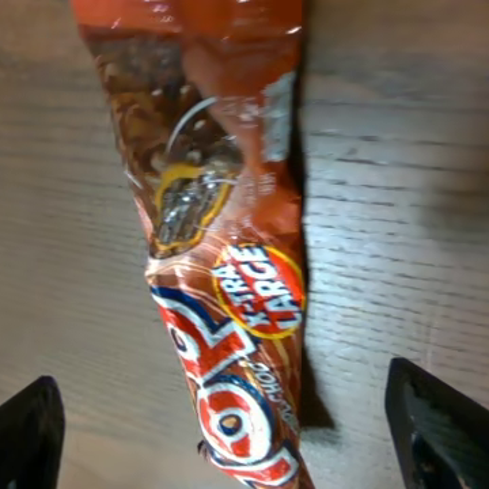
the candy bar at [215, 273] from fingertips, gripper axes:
0 cm right, 2 cm up, 3 cm forward
